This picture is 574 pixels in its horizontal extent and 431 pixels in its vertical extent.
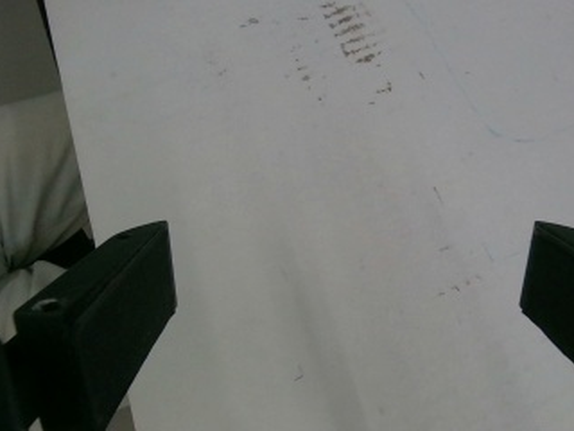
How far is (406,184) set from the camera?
0.916ft

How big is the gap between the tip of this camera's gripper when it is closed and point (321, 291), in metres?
0.15

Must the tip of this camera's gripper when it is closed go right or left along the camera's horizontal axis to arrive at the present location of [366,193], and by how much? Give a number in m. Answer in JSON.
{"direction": "right", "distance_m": 0.042}

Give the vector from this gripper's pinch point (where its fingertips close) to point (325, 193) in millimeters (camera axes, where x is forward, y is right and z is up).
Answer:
(167, 12, 22)

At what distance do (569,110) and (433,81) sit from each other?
0.11 meters

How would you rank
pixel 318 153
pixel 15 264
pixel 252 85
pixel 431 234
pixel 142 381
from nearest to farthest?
pixel 142 381
pixel 431 234
pixel 318 153
pixel 252 85
pixel 15 264

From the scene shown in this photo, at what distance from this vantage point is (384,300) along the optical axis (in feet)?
0.82

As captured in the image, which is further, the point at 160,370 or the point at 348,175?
the point at 348,175

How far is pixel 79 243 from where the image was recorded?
516 mm

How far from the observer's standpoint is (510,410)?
8.87 inches

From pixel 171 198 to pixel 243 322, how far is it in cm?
10.1

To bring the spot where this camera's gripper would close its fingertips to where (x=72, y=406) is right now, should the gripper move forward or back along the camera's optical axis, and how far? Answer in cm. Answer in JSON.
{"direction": "back", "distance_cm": 4.9}

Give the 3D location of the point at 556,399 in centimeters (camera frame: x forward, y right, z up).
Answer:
(22.6, 16.5, -11.2)

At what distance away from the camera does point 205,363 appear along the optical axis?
0.794 feet

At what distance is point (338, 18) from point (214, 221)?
20.8 cm

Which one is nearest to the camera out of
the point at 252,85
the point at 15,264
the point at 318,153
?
the point at 318,153

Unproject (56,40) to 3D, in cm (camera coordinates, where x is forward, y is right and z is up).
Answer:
(33.3, -19.0, 14.5)

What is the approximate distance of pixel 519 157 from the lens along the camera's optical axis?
0.932 feet

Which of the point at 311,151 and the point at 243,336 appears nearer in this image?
the point at 243,336

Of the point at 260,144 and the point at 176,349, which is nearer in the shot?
the point at 176,349

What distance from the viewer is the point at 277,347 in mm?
243

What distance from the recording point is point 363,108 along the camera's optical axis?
0.30 meters

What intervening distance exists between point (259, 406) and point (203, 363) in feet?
0.14

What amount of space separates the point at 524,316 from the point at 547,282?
196 millimetres

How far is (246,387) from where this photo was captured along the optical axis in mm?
236

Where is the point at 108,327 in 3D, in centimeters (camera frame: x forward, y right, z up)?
(6.8, -3.0, -1.9)

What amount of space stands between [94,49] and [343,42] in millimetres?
206
